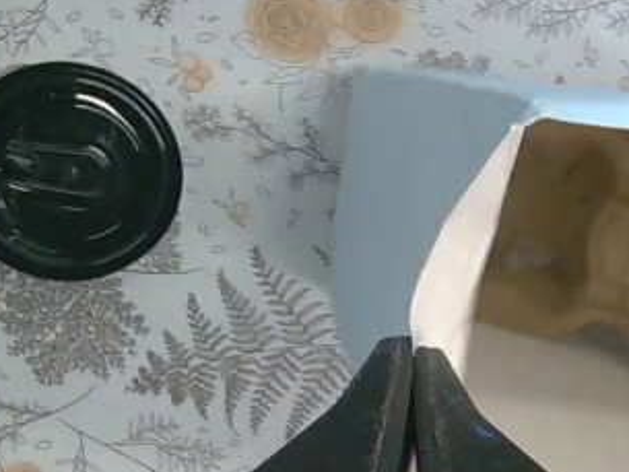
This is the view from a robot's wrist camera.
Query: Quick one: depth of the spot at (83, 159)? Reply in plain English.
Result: The camera sees the spot at (83, 159) at a depth of 0.36 m.
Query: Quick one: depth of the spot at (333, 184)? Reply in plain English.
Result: The camera sees the spot at (333, 184) at a depth of 0.40 m.
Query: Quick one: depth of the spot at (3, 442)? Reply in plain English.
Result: The camera sees the spot at (3, 442) at a depth of 0.38 m.
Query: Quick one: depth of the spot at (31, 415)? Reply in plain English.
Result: The camera sees the spot at (31, 415) at a depth of 0.39 m.
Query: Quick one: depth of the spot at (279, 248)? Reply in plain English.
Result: The camera sees the spot at (279, 248) at a depth of 0.40 m.
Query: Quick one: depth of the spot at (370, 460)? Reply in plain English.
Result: The camera sees the spot at (370, 460) at a depth of 0.09 m.
